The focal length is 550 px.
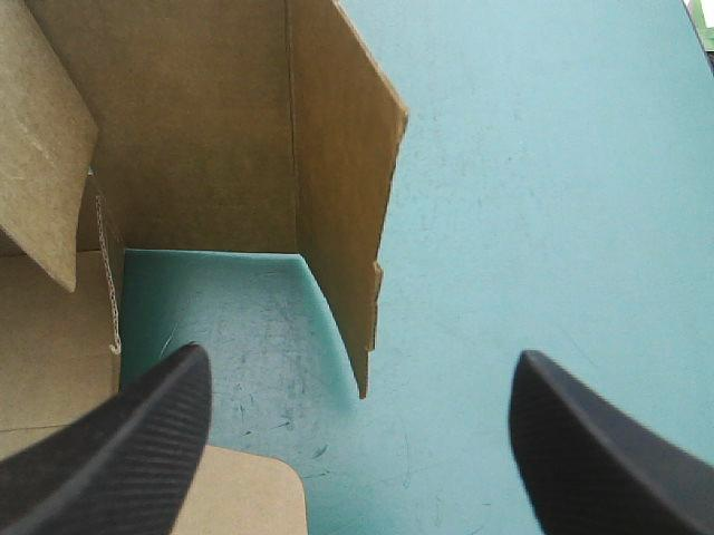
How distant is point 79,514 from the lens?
0.068 meters

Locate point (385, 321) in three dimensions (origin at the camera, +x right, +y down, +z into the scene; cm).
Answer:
(1.8, 4.7, 32.4)

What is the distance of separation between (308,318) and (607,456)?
249mm

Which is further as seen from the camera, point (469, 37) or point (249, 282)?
point (469, 37)

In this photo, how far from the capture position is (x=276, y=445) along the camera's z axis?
0.288 m

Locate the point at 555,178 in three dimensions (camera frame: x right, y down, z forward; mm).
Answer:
(138, -43, 383)

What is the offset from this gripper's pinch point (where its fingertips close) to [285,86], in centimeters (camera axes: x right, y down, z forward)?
(-3.1, -9.7, 10.8)

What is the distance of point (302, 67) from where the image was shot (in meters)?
0.213

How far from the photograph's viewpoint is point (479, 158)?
385 mm

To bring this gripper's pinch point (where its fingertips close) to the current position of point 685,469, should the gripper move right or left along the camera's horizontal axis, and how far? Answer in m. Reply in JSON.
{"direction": "right", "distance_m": 0.044}

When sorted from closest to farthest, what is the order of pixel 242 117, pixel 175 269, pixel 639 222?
pixel 242 117
pixel 175 269
pixel 639 222

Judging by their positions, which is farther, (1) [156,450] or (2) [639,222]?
(2) [639,222]

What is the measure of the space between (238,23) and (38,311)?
199 millimetres

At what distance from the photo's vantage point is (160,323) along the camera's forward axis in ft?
1.022

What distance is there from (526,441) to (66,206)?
7.25 inches

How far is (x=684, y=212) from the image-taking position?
382mm

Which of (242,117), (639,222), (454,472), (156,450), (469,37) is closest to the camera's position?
(156,450)

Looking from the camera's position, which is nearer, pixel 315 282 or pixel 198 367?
pixel 198 367

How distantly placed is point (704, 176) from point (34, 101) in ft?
1.363

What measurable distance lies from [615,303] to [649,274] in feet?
0.113

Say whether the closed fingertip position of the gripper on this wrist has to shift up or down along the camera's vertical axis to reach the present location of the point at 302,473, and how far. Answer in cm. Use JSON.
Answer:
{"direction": "down", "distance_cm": 8.7}

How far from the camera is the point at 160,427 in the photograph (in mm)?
94

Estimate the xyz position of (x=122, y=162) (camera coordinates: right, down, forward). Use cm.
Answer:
(-11.1, -3.8, 26.5)

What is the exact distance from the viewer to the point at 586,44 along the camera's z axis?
1.467 ft

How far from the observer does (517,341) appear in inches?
12.87

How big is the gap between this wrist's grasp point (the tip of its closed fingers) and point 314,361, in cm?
19.2
